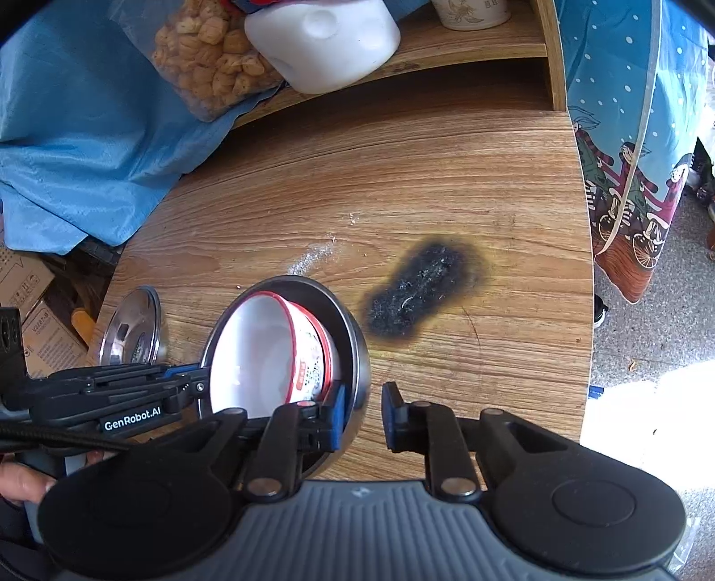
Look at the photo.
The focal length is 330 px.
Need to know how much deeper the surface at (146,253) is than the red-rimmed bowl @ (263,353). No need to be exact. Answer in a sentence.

Along the depth axis, the surface at (146,253) lies beyond the red-rimmed bowl @ (263,353) by 27 cm.

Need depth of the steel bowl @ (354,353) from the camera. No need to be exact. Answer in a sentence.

The camera is separated from the steel bowl @ (354,353) by 14 cm.

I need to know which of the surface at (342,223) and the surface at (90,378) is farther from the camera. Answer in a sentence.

Of the surface at (342,223) and the surface at (90,378), the one sitting further away is the surface at (342,223).

